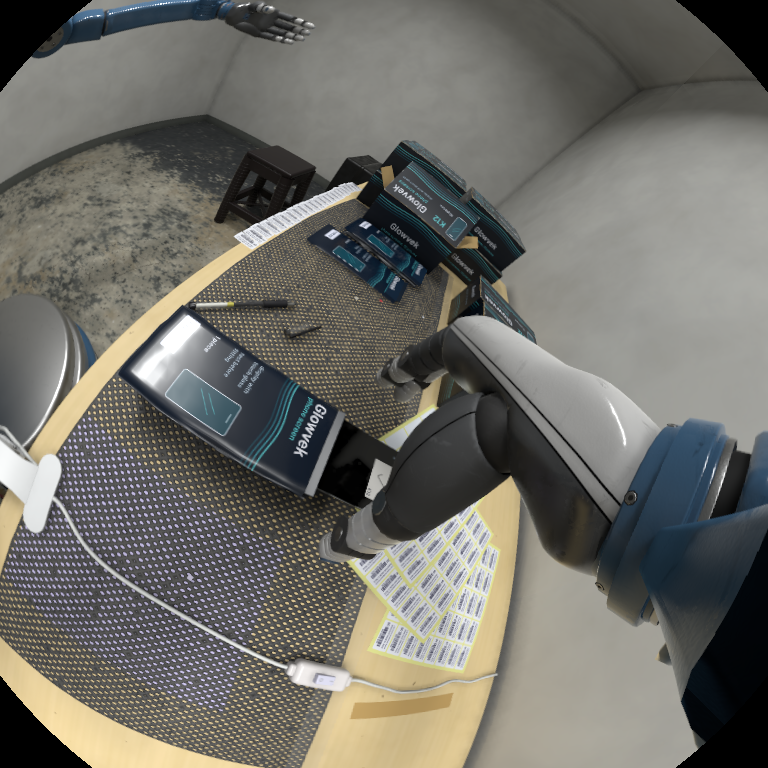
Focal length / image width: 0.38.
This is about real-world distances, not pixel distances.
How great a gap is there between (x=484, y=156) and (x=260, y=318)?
2.285 m

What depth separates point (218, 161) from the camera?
1.499 m

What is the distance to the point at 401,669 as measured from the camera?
0.209 m

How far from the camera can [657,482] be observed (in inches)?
1.72

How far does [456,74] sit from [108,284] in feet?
8.206

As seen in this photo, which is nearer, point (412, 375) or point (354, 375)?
point (412, 375)

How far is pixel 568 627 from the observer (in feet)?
0.799

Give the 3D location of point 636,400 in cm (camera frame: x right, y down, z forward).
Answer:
(43.6, 2.8, 36.8)

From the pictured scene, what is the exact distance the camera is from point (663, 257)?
16.05 inches

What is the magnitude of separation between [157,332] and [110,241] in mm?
1438

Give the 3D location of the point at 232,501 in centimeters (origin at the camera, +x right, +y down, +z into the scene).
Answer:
(-13.3, 10.3, 21.6)

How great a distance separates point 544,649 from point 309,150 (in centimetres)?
302.3

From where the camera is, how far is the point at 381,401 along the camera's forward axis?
0.372m

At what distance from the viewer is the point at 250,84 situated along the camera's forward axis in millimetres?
1388

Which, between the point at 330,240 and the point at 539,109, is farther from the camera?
the point at 539,109

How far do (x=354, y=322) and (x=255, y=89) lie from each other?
2.941m

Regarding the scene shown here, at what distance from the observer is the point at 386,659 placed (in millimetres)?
209

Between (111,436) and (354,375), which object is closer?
(111,436)

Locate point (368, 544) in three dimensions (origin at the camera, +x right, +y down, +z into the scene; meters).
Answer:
(-0.008, 0.086, 0.140)

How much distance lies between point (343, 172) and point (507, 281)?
53.86 inches

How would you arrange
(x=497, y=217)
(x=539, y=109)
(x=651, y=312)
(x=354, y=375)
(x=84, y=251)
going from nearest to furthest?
1. (x=354, y=375)
2. (x=651, y=312)
3. (x=497, y=217)
4. (x=84, y=251)
5. (x=539, y=109)

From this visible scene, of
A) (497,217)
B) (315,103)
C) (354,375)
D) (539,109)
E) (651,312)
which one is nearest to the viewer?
(354,375)

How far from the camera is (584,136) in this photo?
3.874 ft
